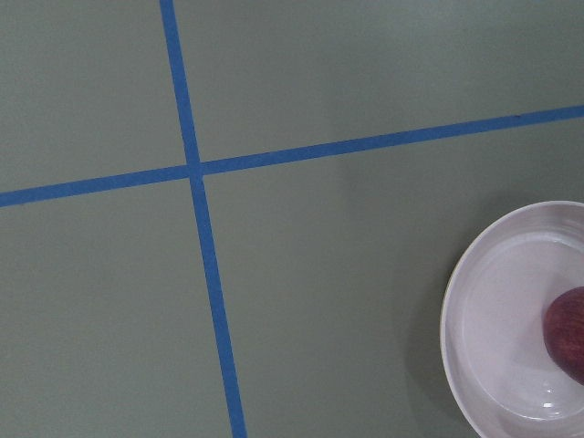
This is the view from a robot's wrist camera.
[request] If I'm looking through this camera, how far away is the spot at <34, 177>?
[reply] 30.8 cm.
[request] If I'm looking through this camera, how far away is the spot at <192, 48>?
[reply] 32.8 cm.
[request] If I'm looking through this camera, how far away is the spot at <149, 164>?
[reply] 31.8 cm.
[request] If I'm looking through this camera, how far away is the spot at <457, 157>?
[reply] 34.6 cm.
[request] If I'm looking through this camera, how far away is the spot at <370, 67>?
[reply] 34.4 cm.
